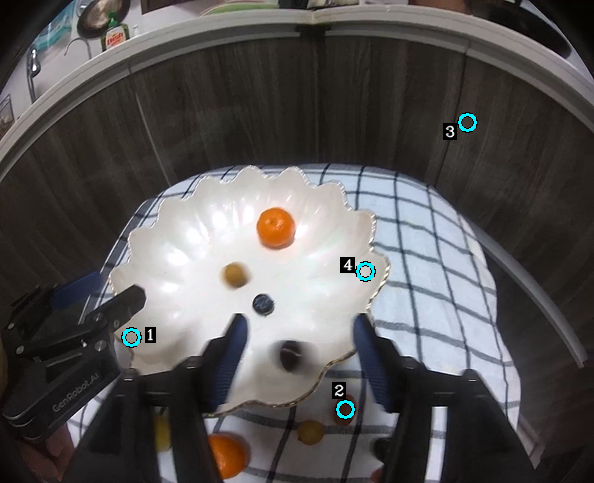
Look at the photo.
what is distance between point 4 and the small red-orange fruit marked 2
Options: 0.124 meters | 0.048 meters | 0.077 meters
0.124 meters
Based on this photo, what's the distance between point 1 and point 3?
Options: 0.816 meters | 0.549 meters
0.549 meters
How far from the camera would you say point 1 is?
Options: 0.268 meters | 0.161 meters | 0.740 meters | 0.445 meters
0.161 meters
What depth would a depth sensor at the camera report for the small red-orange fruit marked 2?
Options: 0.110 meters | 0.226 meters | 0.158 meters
0.158 meters
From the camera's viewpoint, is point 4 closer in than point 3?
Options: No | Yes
Yes
